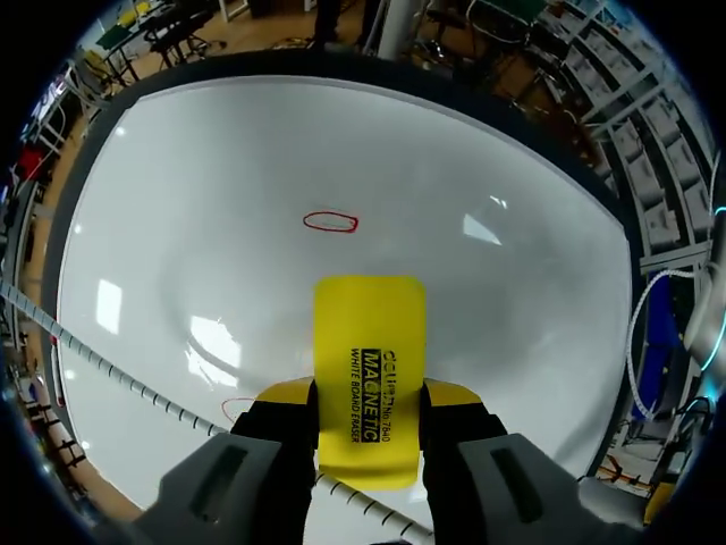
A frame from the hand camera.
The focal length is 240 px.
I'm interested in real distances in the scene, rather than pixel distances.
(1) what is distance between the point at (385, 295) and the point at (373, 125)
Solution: approximately 16.3 centimeters
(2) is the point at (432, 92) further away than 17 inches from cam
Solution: no
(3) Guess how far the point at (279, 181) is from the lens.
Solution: approximately 16.2 centimeters
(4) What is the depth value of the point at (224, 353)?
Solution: approximately 14.1 centimeters
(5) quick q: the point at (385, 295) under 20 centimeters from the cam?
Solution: yes
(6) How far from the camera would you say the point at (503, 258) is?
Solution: approximately 18.0 centimeters
